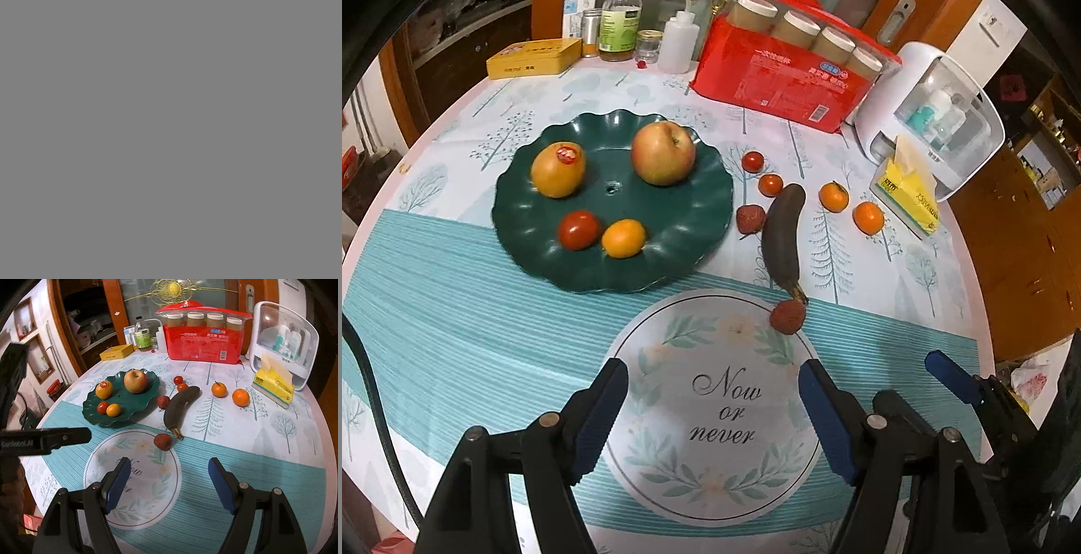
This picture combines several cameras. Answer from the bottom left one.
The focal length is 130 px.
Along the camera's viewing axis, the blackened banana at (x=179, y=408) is 27 centimeters out.
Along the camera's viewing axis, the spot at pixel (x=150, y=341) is 55 centimeters out.
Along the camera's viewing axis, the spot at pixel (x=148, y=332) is 52 centimeters out.
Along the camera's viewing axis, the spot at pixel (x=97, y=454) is 25 centimeters out.
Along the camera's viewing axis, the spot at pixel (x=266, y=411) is 26 centimeters out.
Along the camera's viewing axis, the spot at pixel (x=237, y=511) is 5 centimeters out.
